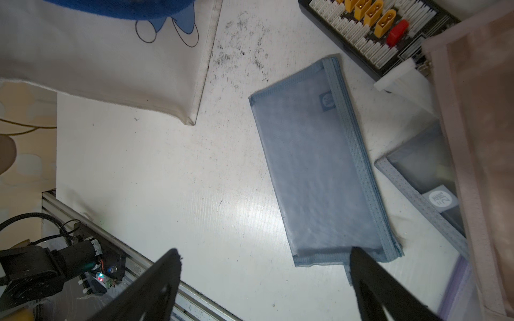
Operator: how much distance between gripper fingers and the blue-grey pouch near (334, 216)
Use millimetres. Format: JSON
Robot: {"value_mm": 152}
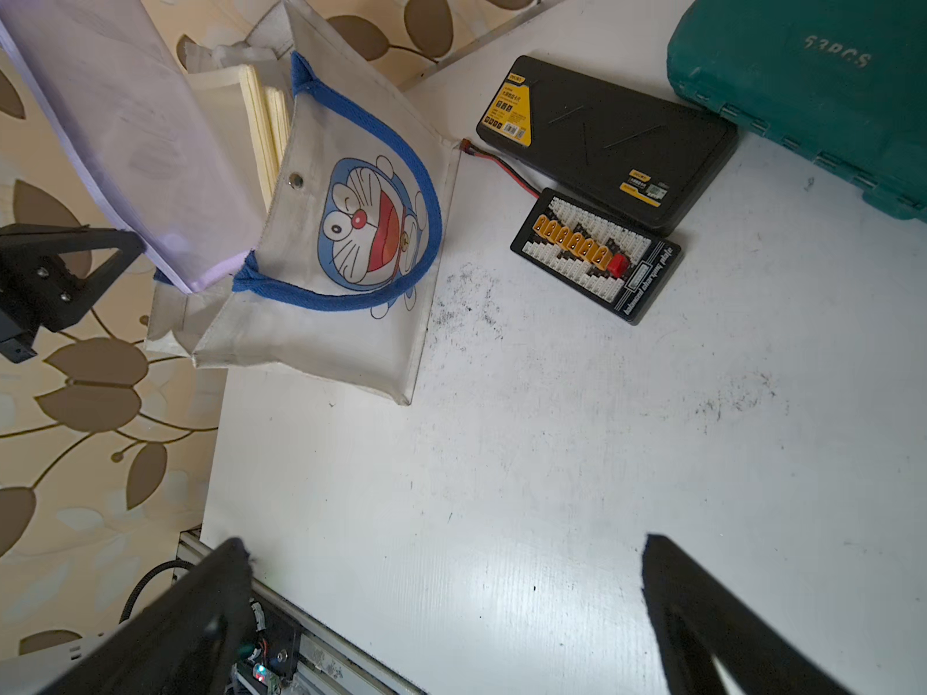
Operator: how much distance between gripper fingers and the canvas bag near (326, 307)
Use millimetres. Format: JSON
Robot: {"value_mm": 272}
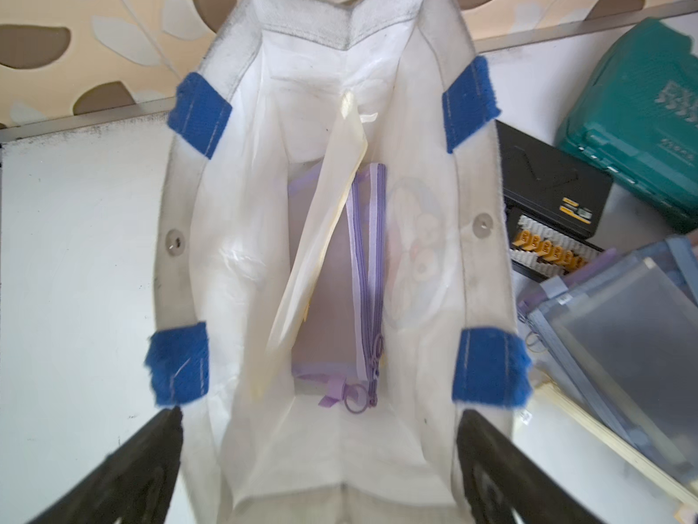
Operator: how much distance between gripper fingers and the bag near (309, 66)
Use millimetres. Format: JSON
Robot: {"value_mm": 227}
